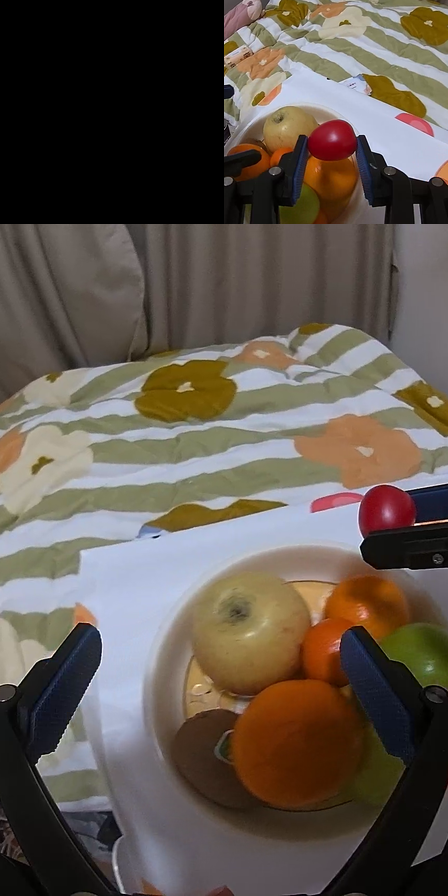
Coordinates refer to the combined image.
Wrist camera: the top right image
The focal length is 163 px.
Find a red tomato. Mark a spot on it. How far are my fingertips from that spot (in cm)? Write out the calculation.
Where the fingertips would meet: pixel (331, 143), depth ≈ 12.9 cm
Red tomato: pixel (332, 140), depth ≈ 10.7 cm
Ahead = object depth - fingertip depth = 10.7 - 12.9 = -2.2 cm
Right of the fingertips ≈ 0.0 cm
Down from the fingertips ≈ -0.8 cm
Distance = √(ahead² + right² + down²) = √((-2.2)² + 0.0² + (-0.8)²) = 2.3 cm
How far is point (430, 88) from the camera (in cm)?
42.1
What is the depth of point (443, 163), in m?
0.163
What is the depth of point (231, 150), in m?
0.156
